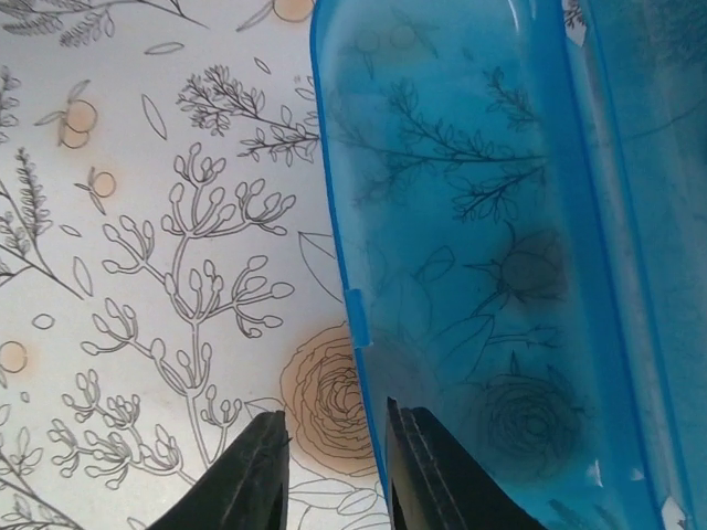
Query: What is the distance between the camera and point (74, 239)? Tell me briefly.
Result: The z-distance from the camera to point (74, 239) is 128 mm.
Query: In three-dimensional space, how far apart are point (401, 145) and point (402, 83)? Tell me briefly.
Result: The distance separating point (401, 145) and point (402, 83) is roughly 16 mm.
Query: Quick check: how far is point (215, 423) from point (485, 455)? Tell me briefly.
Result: distance from point (215, 423) to point (485, 455) is roughly 69 mm
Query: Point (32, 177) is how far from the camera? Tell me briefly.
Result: Seen from the camera, point (32, 177) lies at a depth of 129 mm.
